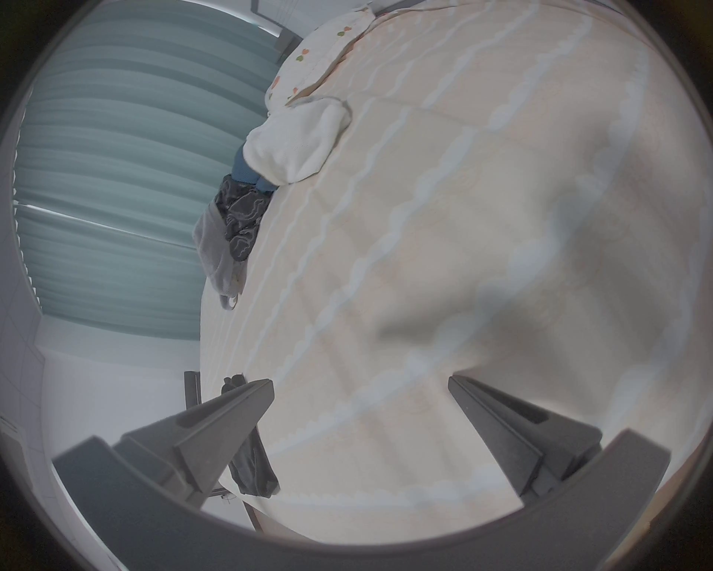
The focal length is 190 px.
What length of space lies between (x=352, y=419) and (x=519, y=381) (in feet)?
0.39

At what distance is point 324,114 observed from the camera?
0.20 meters

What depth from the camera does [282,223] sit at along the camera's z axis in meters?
0.28

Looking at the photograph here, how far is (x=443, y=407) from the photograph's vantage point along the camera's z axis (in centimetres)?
8.9

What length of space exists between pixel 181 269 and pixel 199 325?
0.96 m

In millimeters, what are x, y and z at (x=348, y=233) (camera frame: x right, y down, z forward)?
(-6, -46, 167)

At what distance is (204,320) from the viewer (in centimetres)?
103.0

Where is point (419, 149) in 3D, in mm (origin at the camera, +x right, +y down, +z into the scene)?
(49, -103, 124)

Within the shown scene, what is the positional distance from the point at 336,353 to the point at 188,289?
2290 mm

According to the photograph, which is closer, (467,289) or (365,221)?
(467,289)

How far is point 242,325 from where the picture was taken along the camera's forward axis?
35.5cm

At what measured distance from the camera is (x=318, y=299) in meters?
0.18

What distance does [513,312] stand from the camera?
0.247 ft

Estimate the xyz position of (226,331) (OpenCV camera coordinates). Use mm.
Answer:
(-357, 126, 464)

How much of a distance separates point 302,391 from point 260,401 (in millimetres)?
121

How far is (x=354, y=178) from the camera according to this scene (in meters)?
0.17

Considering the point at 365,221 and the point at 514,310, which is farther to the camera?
the point at 365,221

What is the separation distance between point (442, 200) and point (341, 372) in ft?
0.48

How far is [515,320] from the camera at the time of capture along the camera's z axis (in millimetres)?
74

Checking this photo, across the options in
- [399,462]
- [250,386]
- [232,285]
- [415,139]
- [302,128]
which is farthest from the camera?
[232,285]

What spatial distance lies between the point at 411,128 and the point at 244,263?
1.392ft

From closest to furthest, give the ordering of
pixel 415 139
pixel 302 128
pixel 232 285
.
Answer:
pixel 415 139
pixel 302 128
pixel 232 285
